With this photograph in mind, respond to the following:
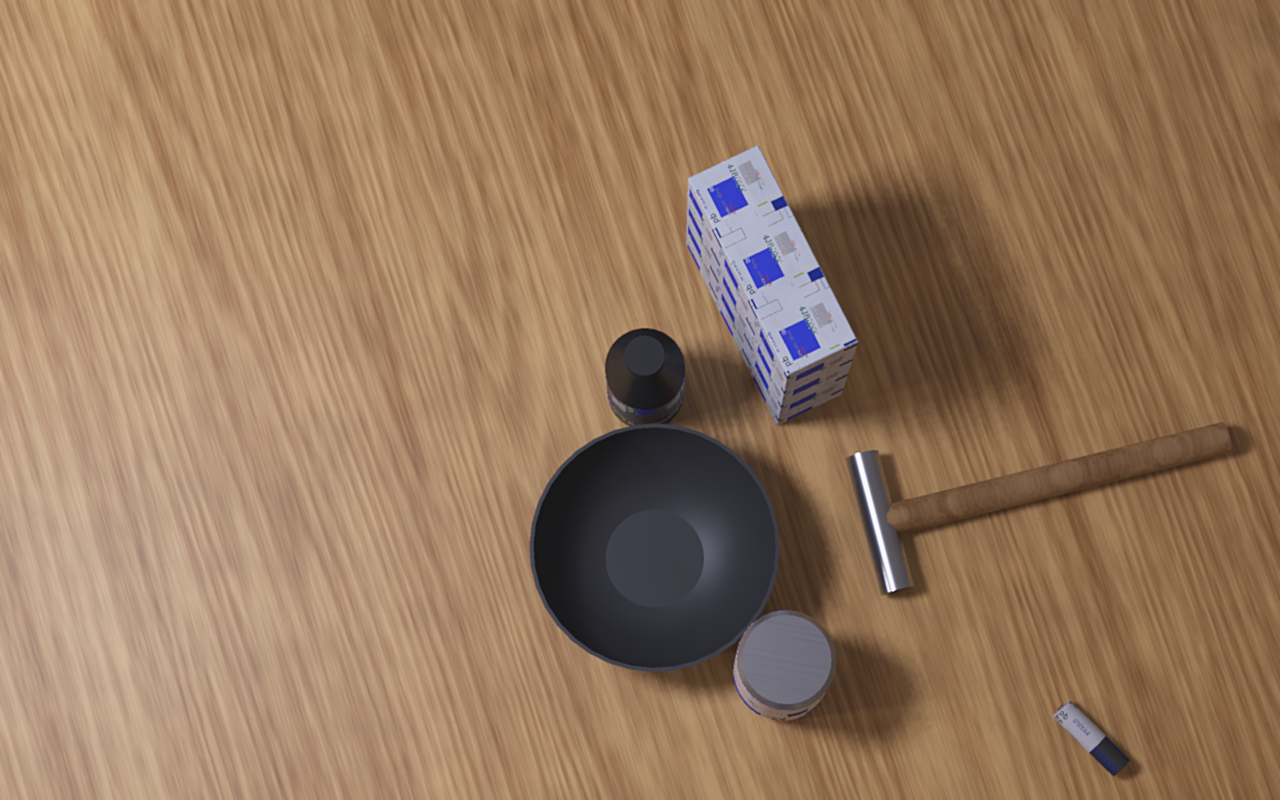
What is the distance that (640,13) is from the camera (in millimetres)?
2466

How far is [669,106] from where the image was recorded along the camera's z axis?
2451 millimetres

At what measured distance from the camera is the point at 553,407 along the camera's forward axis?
7.900 ft

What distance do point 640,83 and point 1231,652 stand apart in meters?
0.65

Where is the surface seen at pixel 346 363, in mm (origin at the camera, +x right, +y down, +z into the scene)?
(-232, -29, 2416)

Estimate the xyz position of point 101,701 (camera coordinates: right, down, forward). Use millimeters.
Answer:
(-417, 233, 2369)

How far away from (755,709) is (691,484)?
183 millimetres

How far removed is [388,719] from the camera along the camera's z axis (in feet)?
7.76

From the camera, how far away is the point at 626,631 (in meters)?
2.36

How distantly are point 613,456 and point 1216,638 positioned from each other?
1.602 ft

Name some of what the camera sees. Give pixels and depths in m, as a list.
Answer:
- box [768, 285]: 2.209 m
- bottle [645, 377]: 2.269 m

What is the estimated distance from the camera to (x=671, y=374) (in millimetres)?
2292

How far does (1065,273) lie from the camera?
7.953 ft

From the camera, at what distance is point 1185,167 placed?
243.9 cm

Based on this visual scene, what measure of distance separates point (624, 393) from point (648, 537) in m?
0.14
